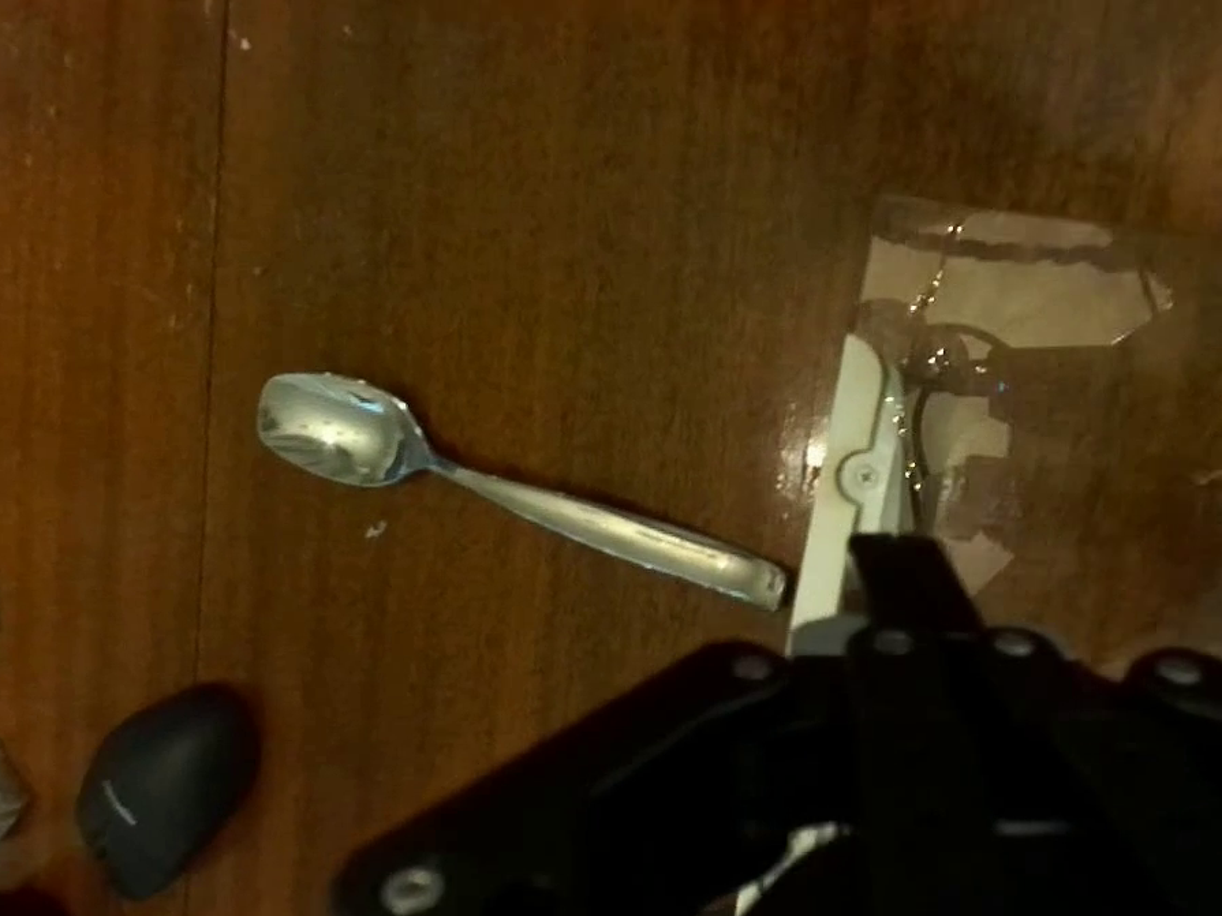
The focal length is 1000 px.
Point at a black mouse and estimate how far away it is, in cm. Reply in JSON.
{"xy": [167, 782], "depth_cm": 40.0}
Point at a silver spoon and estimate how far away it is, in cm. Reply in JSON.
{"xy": [336, 425], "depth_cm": 35.7}
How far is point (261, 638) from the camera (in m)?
0.411
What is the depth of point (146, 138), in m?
0.413
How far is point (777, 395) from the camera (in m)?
0.318
